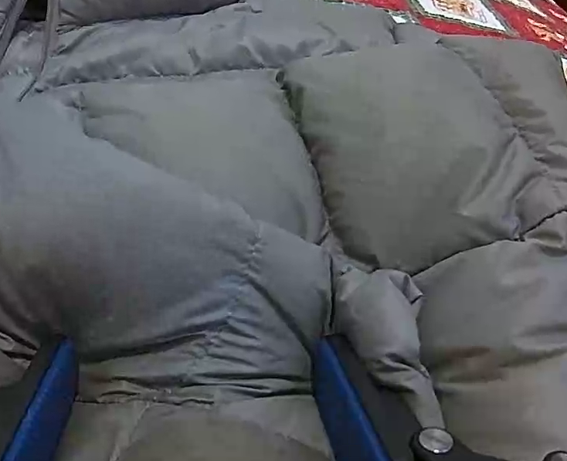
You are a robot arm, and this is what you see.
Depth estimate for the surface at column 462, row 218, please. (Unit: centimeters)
Around 11.4cm.
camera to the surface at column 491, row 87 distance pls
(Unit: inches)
That's 5.8in.
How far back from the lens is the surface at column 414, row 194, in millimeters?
Around 120mm.
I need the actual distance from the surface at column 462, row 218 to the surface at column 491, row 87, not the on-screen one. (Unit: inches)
approx 2.5in
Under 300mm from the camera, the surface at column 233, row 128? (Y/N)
Y
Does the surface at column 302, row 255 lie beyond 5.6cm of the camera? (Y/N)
Y
